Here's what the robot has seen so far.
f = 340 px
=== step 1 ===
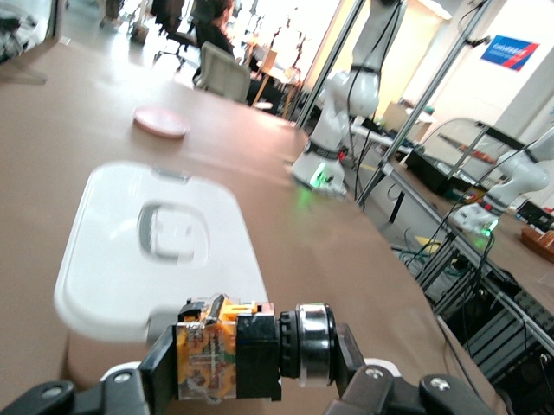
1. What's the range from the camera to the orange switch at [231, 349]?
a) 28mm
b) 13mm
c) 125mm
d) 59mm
c
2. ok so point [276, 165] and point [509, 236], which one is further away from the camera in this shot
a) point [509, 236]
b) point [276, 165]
a
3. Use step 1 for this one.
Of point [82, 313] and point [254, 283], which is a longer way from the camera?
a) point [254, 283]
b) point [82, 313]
a
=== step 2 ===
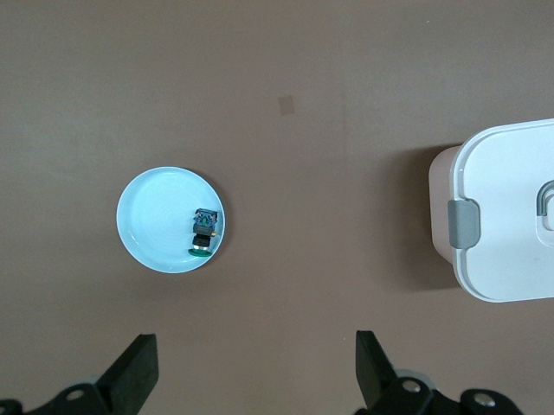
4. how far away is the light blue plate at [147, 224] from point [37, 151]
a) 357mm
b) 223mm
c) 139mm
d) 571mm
b
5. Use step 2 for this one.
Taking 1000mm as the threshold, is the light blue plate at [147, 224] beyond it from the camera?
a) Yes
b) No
b
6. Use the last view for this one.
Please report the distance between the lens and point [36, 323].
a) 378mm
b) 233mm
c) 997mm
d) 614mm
d
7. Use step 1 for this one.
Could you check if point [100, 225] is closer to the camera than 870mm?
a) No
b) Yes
b
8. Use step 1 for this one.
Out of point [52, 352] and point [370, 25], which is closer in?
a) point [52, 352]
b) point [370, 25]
a
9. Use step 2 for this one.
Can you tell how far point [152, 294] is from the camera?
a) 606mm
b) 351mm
a
